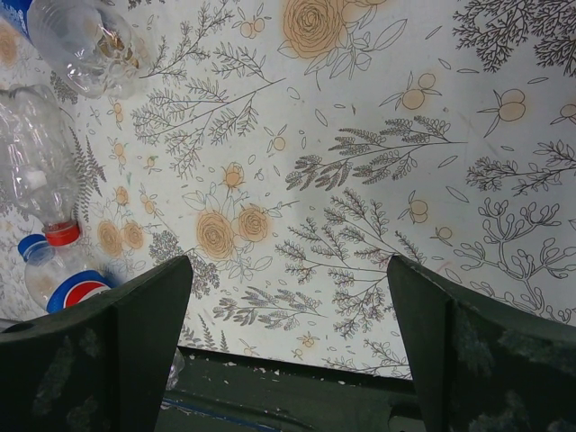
Which answer, right or left, is the true side of the gripper where the red-capped bottle at x=36, y=189 sits in the camera view?
Answer:
left
For 'the gripper does not have the red-capped bottle at x=36, y=189 on its ___ side' to be inaccurate in the camera view, which word goes in the blank, left or right?
Answer:
left
